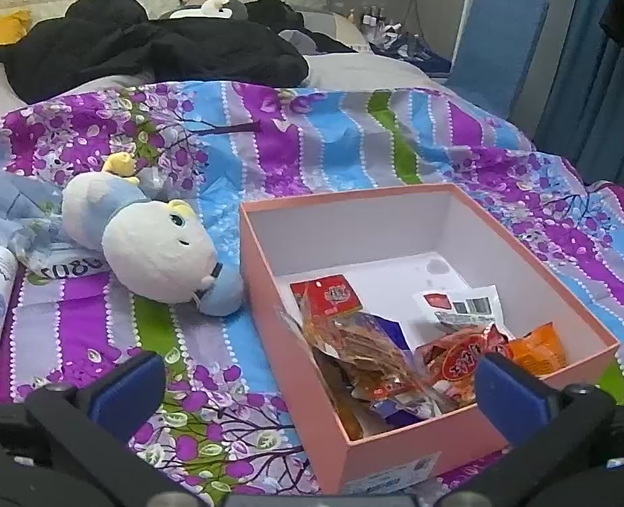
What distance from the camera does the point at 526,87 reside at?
2230 millimetres

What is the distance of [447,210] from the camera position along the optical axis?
27.53 inches

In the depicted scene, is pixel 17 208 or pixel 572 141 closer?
pixel 17 208

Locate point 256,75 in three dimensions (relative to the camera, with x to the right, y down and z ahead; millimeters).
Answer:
(-111, -351, 940)

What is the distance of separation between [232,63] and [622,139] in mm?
1950

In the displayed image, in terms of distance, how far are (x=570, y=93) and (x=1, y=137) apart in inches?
97.38

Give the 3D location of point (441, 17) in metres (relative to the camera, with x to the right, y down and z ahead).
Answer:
(0.563, -1.025, 1.955)

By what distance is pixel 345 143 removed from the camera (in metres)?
0.875

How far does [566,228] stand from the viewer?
0.803m

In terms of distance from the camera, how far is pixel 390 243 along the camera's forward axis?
2.297ft

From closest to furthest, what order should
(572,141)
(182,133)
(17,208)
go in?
(17,208), (182,133), (572,141)

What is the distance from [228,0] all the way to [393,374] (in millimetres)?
1461

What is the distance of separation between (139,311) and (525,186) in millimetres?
737

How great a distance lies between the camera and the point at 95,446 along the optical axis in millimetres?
73

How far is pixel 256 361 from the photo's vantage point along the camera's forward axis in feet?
1.779

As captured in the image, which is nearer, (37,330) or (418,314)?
(37,330)

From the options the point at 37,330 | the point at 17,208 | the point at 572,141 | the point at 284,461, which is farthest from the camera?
the point at 572,141

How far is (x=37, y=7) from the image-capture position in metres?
1.521

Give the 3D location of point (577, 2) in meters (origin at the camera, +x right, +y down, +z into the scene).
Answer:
(1.311, -1.240, 1.992)

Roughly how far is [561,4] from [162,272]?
7.692 ft

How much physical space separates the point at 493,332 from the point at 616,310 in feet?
1.110

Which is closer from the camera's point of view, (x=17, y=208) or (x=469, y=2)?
(x=17, y=208)

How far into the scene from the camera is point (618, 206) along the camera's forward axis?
0.835 m
